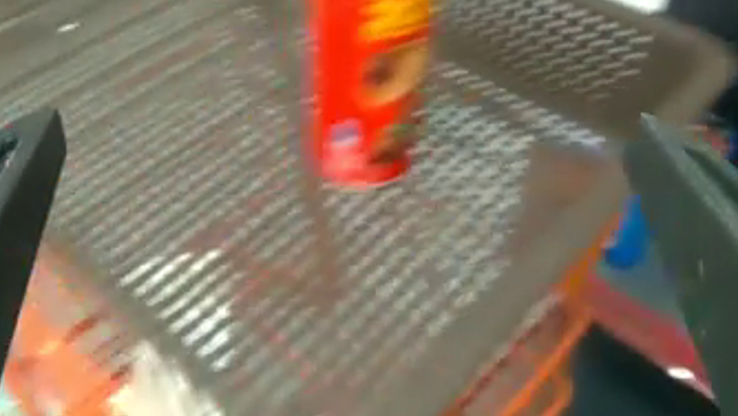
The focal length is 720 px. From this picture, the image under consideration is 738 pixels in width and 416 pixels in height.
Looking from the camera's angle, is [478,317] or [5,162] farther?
[478,317]

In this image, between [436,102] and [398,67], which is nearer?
[398,67]

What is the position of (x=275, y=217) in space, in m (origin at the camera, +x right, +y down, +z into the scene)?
(-0.059, 0.006, 0.457)

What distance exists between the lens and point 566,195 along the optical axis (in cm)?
47.5

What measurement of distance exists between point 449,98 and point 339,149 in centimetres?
11.6

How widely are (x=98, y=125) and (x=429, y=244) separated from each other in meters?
0.25

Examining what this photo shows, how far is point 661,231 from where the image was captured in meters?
0.12

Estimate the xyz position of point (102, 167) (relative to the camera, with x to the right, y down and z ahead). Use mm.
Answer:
(-178, -27, 478)

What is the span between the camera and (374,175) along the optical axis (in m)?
0.47

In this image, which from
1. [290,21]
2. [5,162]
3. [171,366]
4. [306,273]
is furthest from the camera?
[290,21]

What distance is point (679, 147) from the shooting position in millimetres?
120

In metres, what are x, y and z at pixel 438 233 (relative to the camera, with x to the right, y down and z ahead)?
(0.041, 0.015, 0.455)

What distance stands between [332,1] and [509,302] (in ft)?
0.57

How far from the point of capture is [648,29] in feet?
1.56

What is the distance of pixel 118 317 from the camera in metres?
0.35

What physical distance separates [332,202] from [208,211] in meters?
0.08

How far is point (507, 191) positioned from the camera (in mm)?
479

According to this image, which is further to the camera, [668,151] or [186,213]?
[186,213]

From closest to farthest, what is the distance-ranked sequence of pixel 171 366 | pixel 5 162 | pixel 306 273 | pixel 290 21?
pixel 5 162, pixel 171 366, pixel 306 273, pixel 290 21

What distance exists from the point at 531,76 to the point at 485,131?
0.183ft

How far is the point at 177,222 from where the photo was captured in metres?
0.45

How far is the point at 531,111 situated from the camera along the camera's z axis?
0.53 m

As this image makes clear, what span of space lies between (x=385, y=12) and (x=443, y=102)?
0.16 metres
